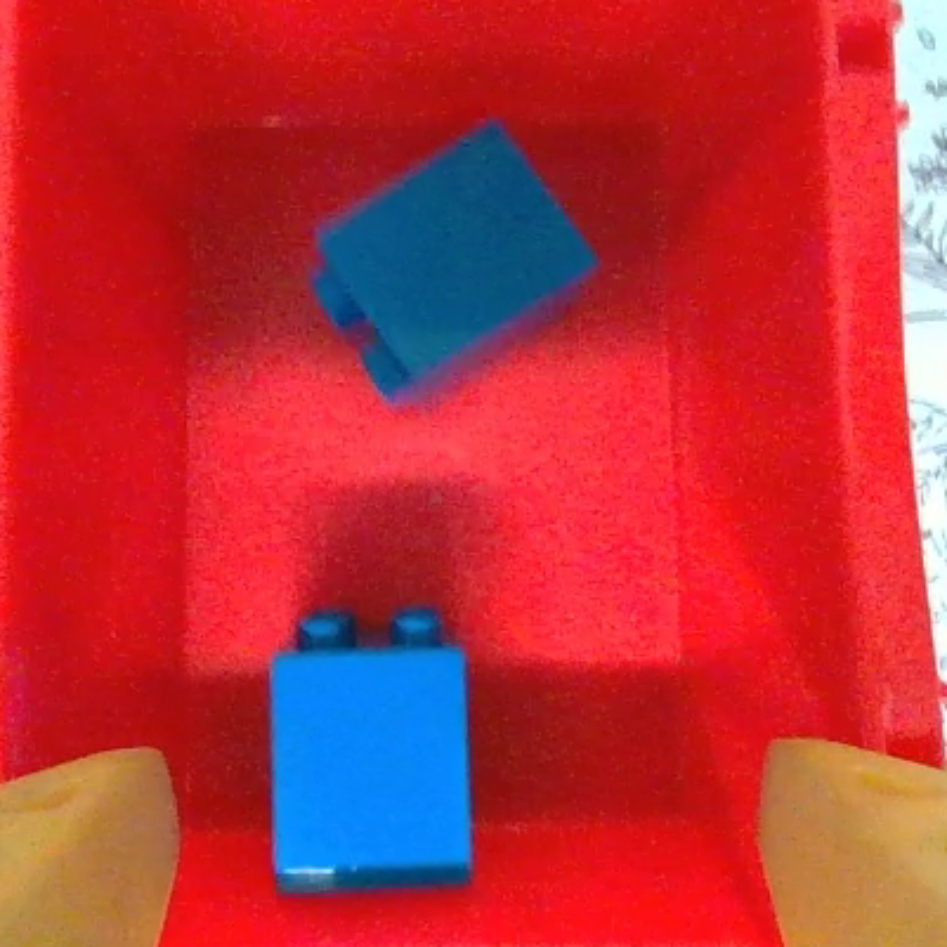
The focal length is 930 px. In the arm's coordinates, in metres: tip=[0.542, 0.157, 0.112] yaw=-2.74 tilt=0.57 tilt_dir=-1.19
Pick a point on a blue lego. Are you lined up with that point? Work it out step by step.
Blue lego: at (369, 721)
Going straight down, the gripper lands at: (460, 704)
Offset right in the image ≈ -0.014 m
Offset up in the image ≈ -0.003 m
Image right, in the arm's axes = (cos(yaw), sin(yaw)) = (cos(-2.74), sin(-2.74)) = (-0.920, -0.391)
Image up, in the arm's axes = (-sin(yaw), cos(yaw)) = (0.391, -0.920)
Move = offset right * image right + offset up * image up = -0.014 * (-0.920, -0.391) + (-0.003) * (0.391, -0.920) = (0.012, 0.008) m
New position = tip + move = (0.542, 0.157) + (0.012, 0.008) = (0.554, 0.165) m
Length of the move = sqrt(0.012^2 + 0.008^2) = 0.014 m
Lined up (within 0.02 m)? 0.014 < 0.02, so yes
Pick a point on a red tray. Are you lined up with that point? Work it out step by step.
Red tray: at (34, 126)
Going straight down, the gripper lands at: (460, 704)
Offset right in the image ≈ -0.054 m
Offset up in the image ≈ 0.078 m
Image right, in the arm's axes = (cos(yaw), sin(yaw)) = (cos(-2.74), sin(-2.74)) = (-0.920, -0.391)
Image up, in the arm's axes = (-sin(yaw), cos(yaw)) = (0.391, -0.920)
Move = offset right * image right + offset up * image up = -0.054 * (-0.920, -0.391) + 0.078 * (0.391, -0.920) = (0.080, -0.051) m
New position = tip + move = (0.542, 0.157) + (0.080, -0.051) = (0.622, 0.106) m
Length of the move = sqrt(0.080^2 + (-0.051)^2) = 0.095 m
Lined up (within 0.02 m)? 0.095 >= 0.02, so no
